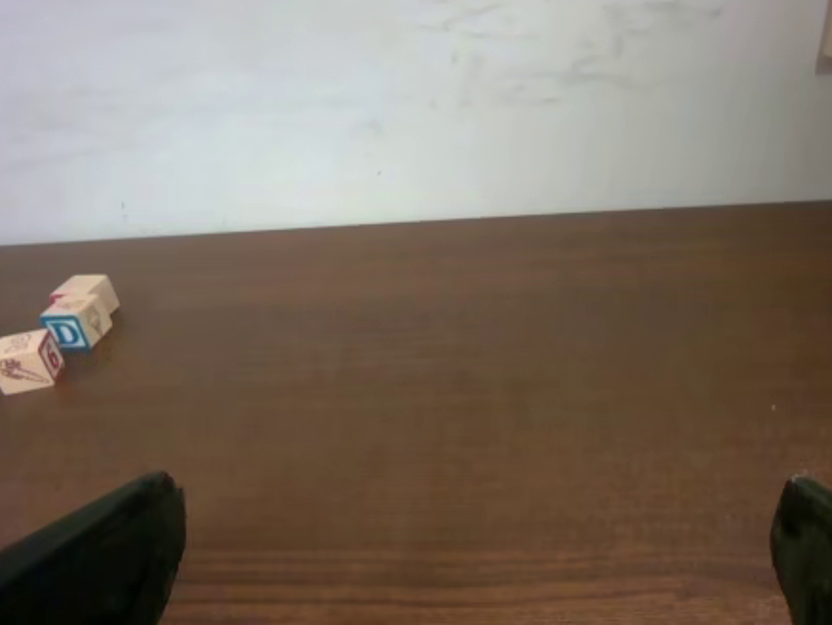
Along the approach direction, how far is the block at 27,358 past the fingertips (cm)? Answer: 27.2 cm
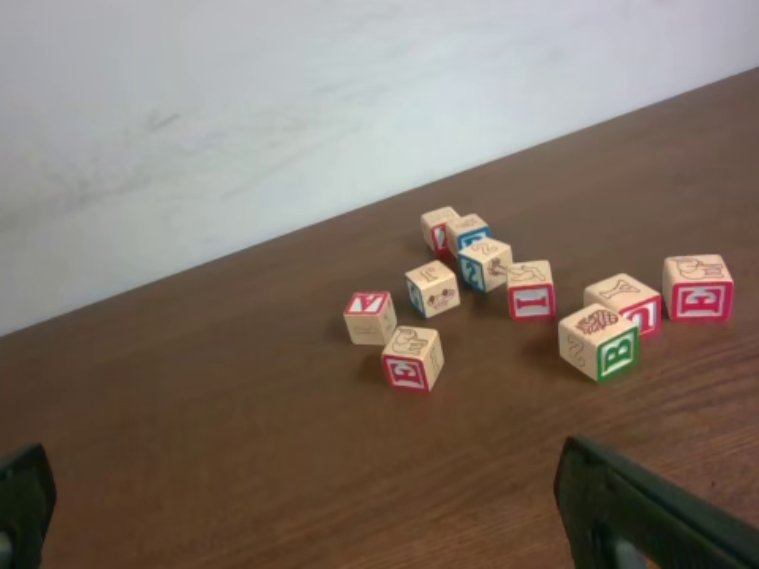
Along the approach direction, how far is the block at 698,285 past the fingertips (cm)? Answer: 21.1 cm
